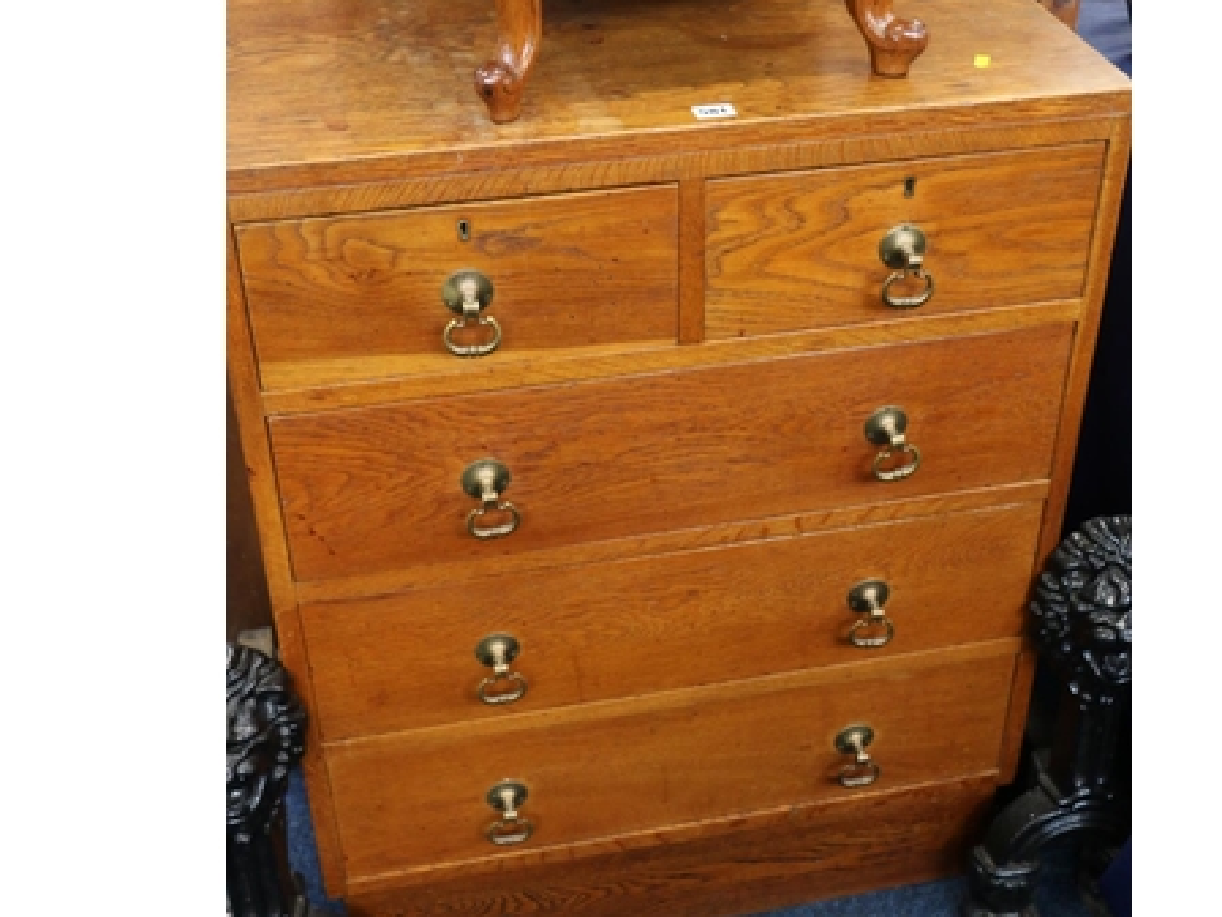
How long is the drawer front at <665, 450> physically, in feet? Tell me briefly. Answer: I'd say 2.3 ft.
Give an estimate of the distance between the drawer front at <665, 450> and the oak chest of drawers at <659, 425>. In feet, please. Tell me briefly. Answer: Estimated: 0.1 ft.
